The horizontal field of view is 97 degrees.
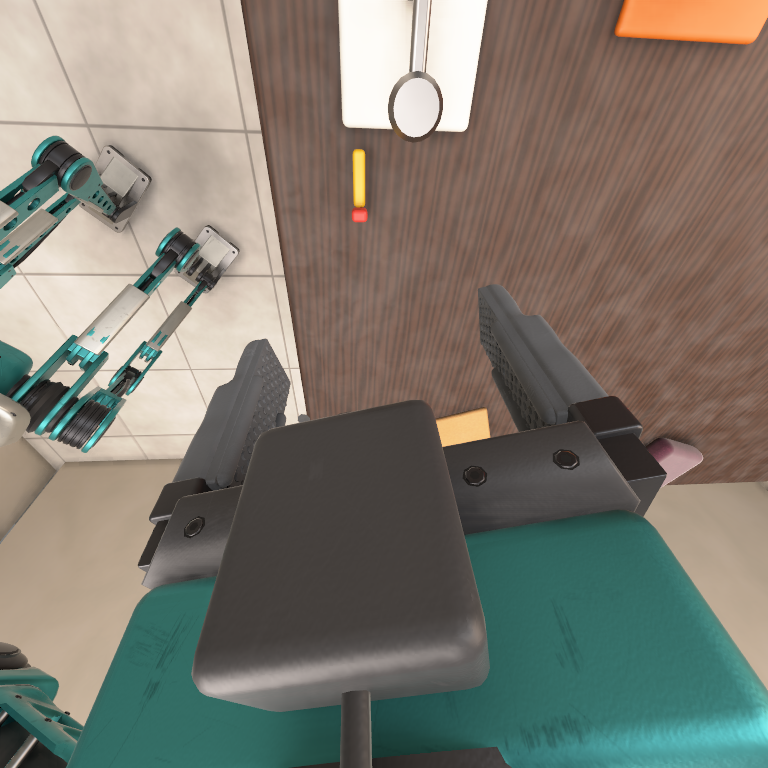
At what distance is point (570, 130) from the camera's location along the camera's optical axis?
33.7cm

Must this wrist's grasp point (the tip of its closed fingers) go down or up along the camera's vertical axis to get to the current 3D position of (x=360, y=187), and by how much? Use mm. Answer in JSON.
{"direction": "up", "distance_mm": 174}

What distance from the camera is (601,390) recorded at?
0.290 ft

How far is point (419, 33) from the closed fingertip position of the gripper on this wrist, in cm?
24.6

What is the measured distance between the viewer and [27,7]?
74.1 centimetres

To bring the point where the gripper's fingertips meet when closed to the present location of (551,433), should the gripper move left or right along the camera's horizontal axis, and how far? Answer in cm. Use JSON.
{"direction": "right", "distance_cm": 3.9}

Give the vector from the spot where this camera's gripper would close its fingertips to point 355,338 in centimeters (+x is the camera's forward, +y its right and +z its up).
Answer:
(32.2, -3.7, 4.4)

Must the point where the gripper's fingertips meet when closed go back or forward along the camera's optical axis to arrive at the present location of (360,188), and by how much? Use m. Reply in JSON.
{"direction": "forward", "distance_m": 0.179}

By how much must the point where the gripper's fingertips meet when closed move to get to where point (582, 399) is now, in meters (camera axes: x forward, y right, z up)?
(-0.070, 0.055, -0.025)

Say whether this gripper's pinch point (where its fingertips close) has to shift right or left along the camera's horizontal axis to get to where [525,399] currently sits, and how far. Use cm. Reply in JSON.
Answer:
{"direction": "right", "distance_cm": 4.9}

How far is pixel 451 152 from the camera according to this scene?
34.3cm

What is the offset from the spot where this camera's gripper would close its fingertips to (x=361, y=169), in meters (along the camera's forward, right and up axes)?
(0.168, -0.018, 0.186)

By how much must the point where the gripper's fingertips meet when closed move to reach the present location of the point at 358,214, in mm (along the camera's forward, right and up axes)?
(183, -22, 150)

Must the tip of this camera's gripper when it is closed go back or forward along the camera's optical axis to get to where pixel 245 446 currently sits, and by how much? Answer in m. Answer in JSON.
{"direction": "back", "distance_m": 0.041}

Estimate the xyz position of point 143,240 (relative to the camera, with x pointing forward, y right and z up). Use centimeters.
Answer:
(106.3, -75.6, 45.1)

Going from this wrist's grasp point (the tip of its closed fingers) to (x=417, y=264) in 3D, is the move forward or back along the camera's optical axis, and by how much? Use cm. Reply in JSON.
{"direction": "forward", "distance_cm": 25.9}

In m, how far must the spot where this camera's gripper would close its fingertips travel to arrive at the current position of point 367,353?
0.341

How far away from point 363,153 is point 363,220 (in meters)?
0.057
